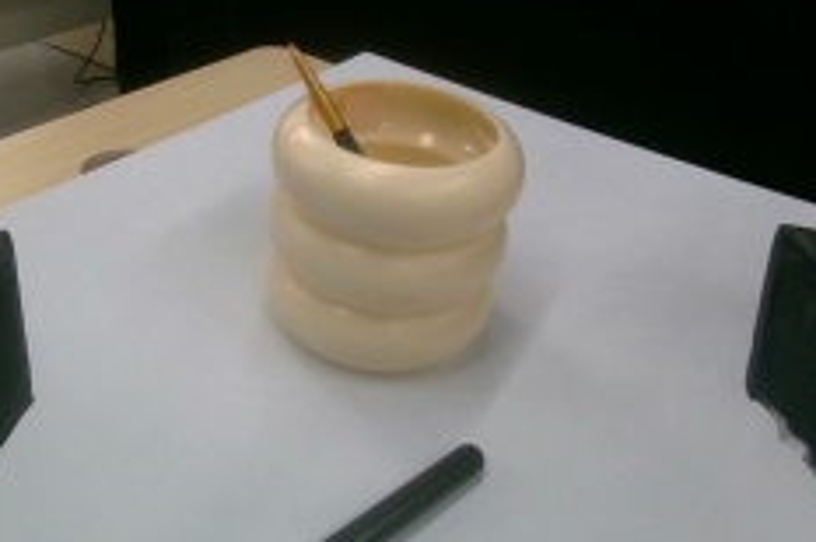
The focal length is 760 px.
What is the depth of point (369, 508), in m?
0.26
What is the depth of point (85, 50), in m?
2.04
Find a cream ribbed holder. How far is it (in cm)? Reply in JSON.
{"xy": [386, 215], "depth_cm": 27.6}
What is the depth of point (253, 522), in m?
0.26
